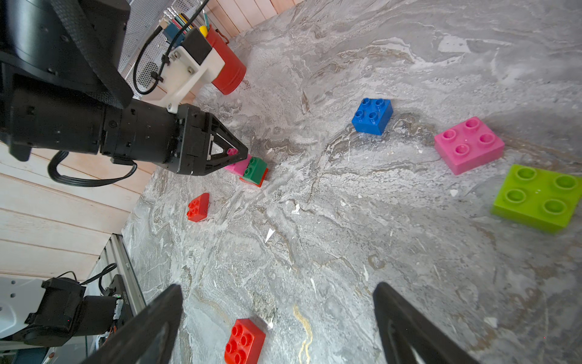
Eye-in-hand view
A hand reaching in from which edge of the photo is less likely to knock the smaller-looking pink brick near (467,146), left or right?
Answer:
left
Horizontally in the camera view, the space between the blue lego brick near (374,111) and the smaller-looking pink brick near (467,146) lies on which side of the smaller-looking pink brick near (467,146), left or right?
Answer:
left
